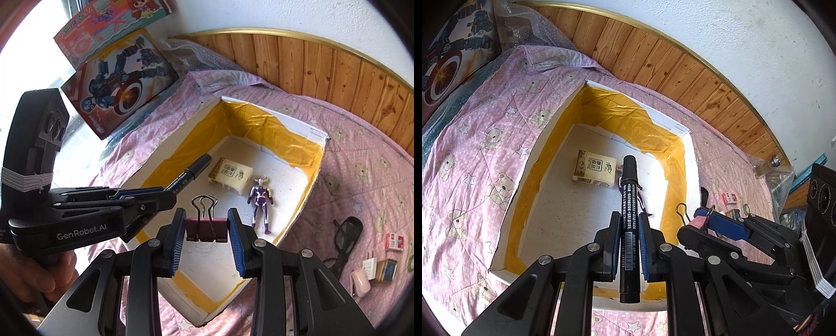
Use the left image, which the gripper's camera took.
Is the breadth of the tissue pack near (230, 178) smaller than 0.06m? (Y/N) N.
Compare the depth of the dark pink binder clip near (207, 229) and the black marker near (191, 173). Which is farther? The black marker is the more distant one.
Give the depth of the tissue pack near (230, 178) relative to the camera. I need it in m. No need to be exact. It's roughly 0.30m from the lens.
